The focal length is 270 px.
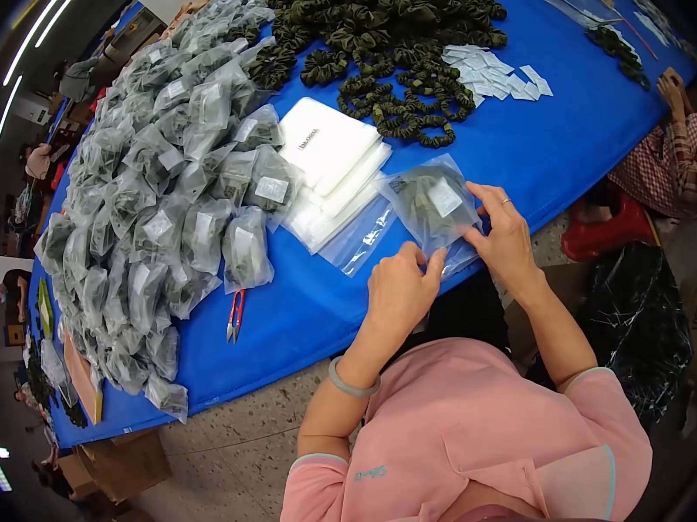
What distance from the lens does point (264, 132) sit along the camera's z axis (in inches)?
15.73

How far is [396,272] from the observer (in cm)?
29.2

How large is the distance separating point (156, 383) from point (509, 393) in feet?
2.025

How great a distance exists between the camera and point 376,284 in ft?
1.015

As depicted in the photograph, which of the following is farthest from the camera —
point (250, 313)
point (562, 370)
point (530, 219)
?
point (250, 313)

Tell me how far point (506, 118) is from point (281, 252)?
443 millimetres

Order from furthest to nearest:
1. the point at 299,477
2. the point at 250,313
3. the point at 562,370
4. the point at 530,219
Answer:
the point at 250,313 → the point at 530,219 → the point at 562,370 → the point at 299,477

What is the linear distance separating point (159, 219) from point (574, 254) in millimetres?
1407

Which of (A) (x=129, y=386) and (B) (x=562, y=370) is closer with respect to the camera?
(B) (x=562, y=370)

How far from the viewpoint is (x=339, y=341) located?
1.263 ft

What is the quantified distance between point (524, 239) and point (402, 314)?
17.3cm

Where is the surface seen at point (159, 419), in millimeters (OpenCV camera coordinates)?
(-487, 407, 467)

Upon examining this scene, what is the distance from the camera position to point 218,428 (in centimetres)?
127.7

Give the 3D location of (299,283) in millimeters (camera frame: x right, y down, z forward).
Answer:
(-74, 34, 397)

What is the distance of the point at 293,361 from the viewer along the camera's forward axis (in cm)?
39.6

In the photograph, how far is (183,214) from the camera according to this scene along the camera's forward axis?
15.39 inches

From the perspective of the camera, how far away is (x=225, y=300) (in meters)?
0.414

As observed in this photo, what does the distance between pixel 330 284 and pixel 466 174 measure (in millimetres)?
261

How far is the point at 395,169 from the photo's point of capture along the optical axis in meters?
0.374

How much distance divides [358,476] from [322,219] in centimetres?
33.4

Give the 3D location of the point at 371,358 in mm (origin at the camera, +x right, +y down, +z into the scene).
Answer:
(26, 110, 288)
